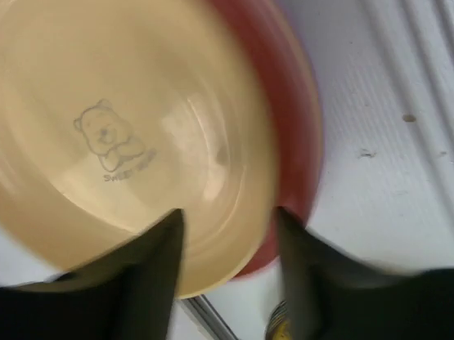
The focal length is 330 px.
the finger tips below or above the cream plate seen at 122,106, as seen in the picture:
below
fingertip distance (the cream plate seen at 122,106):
8.0 centimetres
